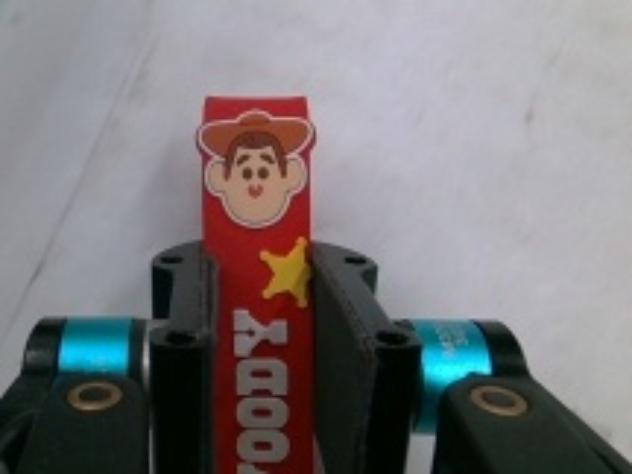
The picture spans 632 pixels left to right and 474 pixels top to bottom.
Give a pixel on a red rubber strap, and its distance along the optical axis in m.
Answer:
[258,399], 0.085 m

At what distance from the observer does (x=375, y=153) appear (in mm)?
122

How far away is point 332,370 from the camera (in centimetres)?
8.0

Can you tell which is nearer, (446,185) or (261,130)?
(261,130)

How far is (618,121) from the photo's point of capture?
0.428 ft

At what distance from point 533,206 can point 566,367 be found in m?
0.03

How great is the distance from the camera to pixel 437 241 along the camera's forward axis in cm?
12.1

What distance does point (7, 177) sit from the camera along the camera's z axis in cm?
11.0

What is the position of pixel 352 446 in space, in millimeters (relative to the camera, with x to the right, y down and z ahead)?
(4, 24, 73)

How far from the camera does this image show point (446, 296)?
11.9cm

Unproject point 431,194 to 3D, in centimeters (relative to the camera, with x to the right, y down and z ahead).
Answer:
(2.0, -0.8, 12.2)

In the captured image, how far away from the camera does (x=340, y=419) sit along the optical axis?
77 mm

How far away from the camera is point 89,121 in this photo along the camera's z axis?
11.4 cm

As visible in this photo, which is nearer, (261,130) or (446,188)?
(261,130)

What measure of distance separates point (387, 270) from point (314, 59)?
4.2cm

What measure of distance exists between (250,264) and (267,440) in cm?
2.4
